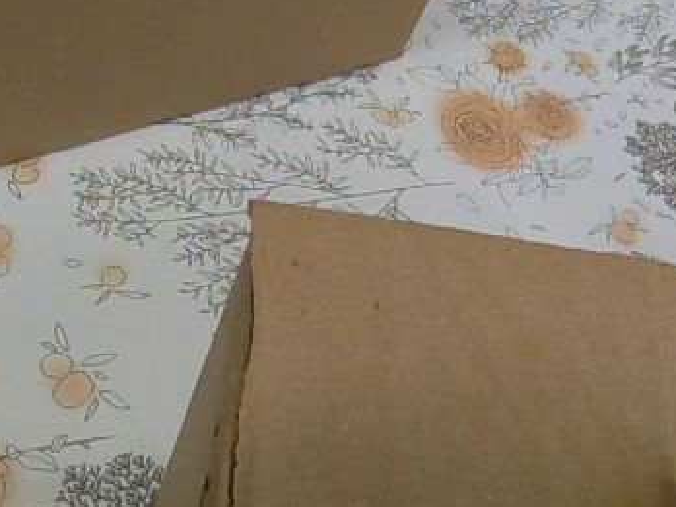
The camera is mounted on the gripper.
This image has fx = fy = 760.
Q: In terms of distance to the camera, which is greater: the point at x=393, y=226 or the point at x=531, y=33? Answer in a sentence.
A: From the camera's viewpoint, the farther of the point at x=393, y=226 and the point at x=531, y=33 is the point at x=531, y=33.
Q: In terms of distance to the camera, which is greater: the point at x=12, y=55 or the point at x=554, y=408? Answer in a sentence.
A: From the camera's viewpoint, the farther of the point at x=12, y=55 and the point at x=554, y=408 is the point at x=12, y=55.
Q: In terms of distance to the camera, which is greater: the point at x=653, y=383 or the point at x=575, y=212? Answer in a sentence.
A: From the camera's viewpoint, the farther of the point at x=653, y=383 and the point at x=575, y=212 is the point at x=575, y=212.
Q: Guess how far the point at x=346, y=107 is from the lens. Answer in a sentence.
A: The depth of the point at x=346, y=107 is 13.1 inches.
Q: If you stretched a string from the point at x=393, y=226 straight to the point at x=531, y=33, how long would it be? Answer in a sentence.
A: distance from the point at x=393, y=226 to the point at x=531, y=33 is roughly 12.7 inches
